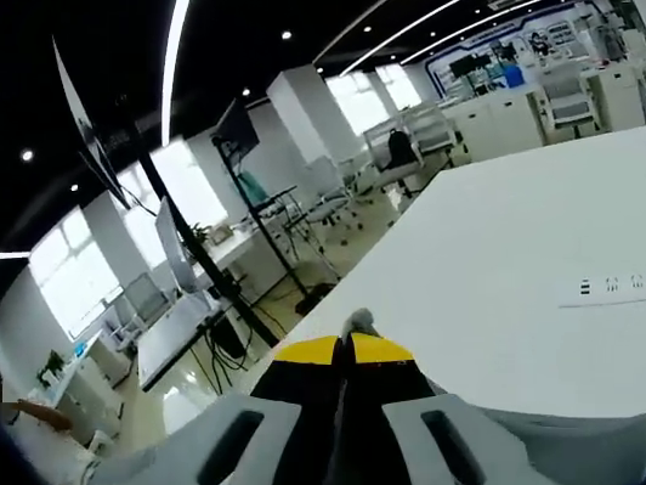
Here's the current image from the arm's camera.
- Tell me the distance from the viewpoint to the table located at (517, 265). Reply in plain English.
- 0.31 m, roughly.
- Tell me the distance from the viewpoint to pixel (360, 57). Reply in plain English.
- It's roughly 4.43 m from the lens.
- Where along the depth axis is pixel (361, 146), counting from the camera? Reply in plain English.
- 4.37 m, roughly.
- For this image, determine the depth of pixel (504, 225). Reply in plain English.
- Approximately 0.40 m.
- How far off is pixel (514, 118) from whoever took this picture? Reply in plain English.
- Roughly 1.60 m from the viewpoint.
